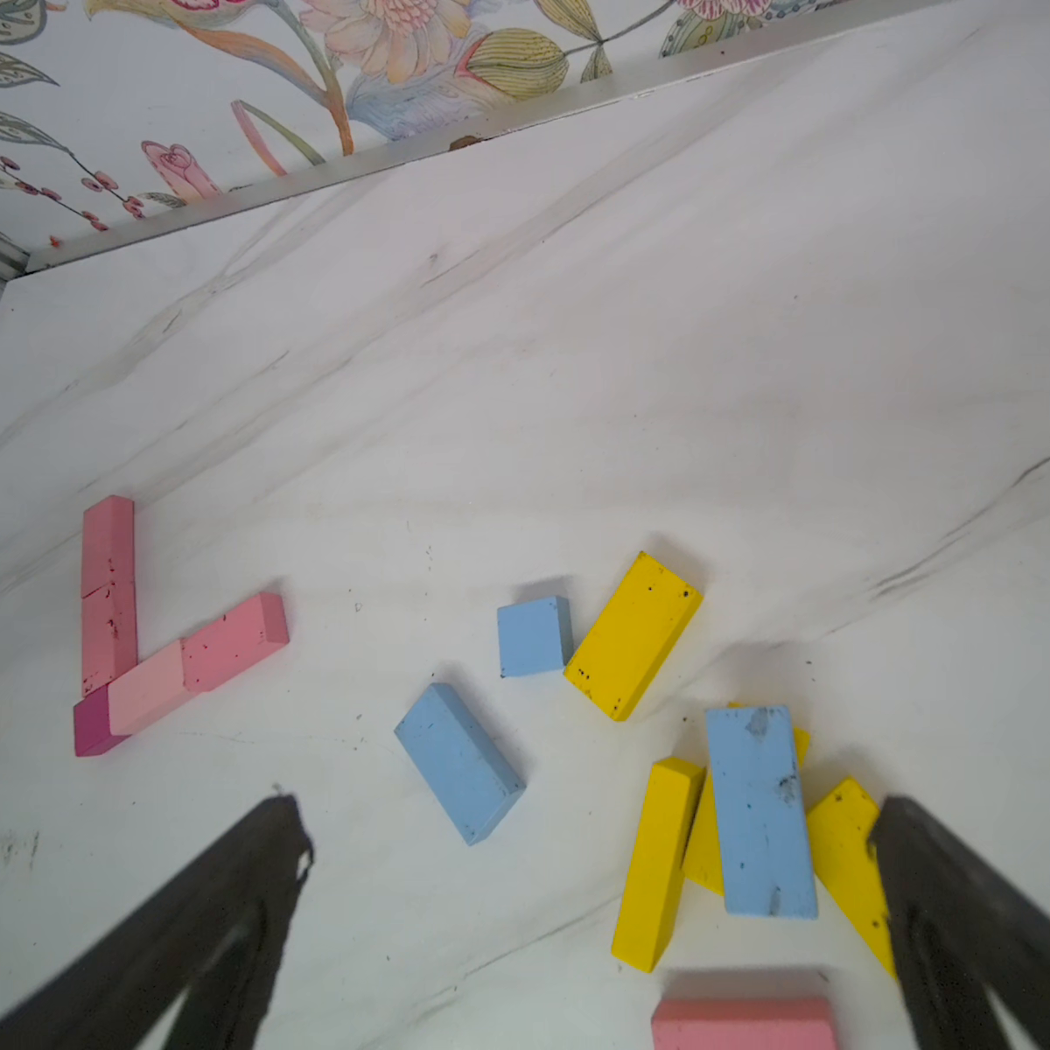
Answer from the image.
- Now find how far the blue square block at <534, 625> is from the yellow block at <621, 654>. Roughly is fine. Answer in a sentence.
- The segment joining the yellow block at <621, 654> and the blue square block at <534, 625> has a length of 4 cm.
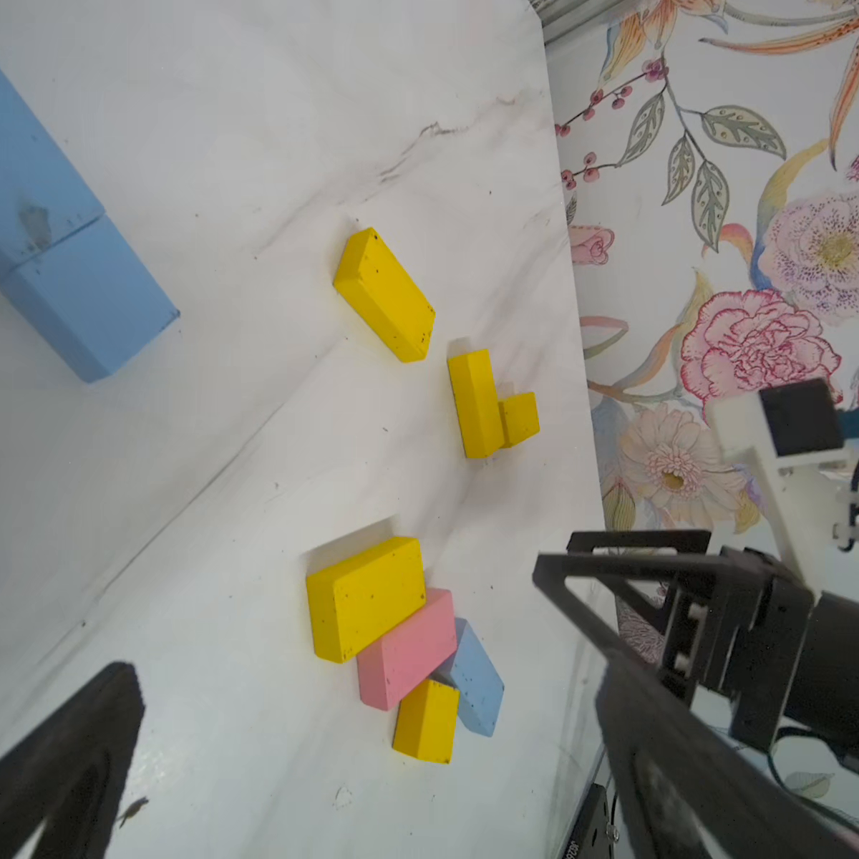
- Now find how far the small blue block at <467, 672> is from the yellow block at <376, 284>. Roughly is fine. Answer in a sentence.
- The segment joining the yellow block at <376, 284> and the small blue block at <467, 672> has a length of 19 cm.
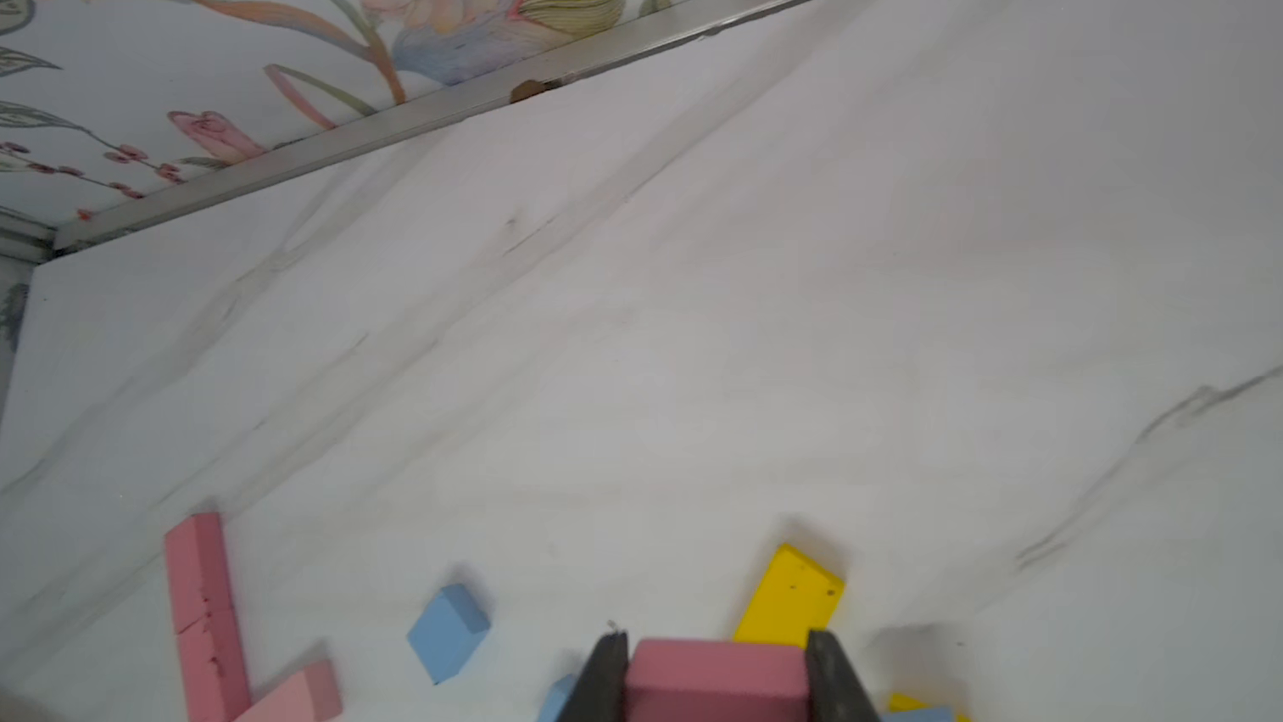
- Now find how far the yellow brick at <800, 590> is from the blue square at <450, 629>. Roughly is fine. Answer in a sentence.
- The segment joining the blue square at <450, 629> and the yellow brick at <800, 590> has a length of 18 cm.
